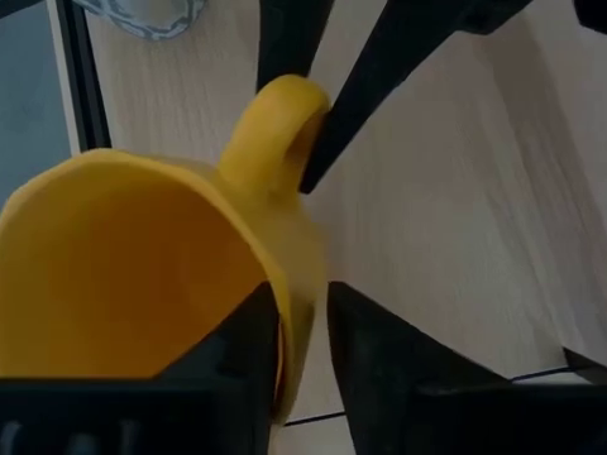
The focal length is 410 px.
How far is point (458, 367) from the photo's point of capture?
2.55 inches

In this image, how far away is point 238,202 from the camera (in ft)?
0.29

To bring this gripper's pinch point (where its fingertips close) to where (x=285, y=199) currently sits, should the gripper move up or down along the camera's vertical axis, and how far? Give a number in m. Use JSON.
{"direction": "up", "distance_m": 0.028}

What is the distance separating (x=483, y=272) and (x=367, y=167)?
0.07 metres

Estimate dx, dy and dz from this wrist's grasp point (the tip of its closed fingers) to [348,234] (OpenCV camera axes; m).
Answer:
(0.020, -0.017, 0.096)

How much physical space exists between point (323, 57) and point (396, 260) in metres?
0.11

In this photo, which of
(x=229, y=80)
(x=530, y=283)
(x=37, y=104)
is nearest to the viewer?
(x=530, y=283)

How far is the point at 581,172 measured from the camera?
0.770 feet

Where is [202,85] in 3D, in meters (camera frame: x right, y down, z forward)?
(-0.058, -0.081, 0.230)

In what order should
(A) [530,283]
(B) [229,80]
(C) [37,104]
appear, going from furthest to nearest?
(C) [37,104]
(B) [229,80]
(A) [530,283]

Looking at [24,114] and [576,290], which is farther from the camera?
[24,114]

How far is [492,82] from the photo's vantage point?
247mm

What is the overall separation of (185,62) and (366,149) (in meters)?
0.12

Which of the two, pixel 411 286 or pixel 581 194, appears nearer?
pixel 411 286

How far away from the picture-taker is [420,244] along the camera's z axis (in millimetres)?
199

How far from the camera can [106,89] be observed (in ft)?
0.79

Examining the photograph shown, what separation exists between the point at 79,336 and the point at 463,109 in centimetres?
23.2

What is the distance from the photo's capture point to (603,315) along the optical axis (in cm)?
22.6

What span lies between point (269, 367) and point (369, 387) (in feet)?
0.06

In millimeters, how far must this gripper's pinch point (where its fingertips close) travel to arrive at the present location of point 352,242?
99

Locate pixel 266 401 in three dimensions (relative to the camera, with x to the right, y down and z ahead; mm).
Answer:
(-6, 30, 69)

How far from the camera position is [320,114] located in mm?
108

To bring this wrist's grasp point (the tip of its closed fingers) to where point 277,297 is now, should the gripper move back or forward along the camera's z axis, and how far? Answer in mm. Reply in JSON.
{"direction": "back", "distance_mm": 21}

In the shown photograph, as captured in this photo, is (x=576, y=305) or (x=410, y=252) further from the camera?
(x=576, y=305)

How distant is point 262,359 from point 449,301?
0.488 ft

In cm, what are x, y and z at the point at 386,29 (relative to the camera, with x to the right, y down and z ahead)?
(2.0, -4.7, 10.0)

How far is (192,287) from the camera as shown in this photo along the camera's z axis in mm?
148
